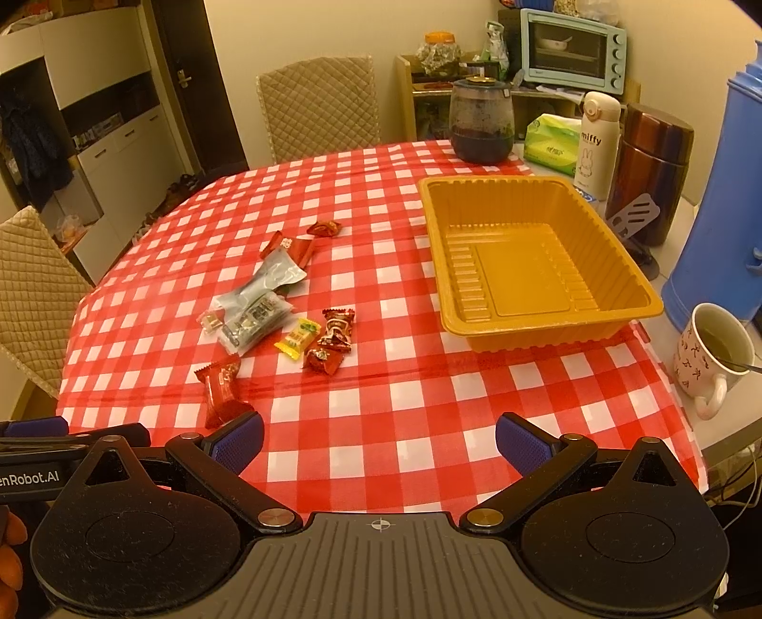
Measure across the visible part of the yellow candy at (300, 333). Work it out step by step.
Real size ≈ 4.5 cm
Edges: (284, 353), (312, 321)
Size in pixels = √((312 - 284)² + (353 - 321)²) = 43 px
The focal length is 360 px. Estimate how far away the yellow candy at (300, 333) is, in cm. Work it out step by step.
Depth = focal length · real size / size in pixels = 360 · 4.5 / 43 = 37.7 cm
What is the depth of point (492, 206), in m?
0.449
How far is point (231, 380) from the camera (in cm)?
31.3
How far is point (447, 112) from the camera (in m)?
1.298
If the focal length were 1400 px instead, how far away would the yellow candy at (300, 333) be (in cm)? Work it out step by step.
Depth = focal length · real size / size in pixels = 1400 · 4.5 / 43 = 146.5 cm
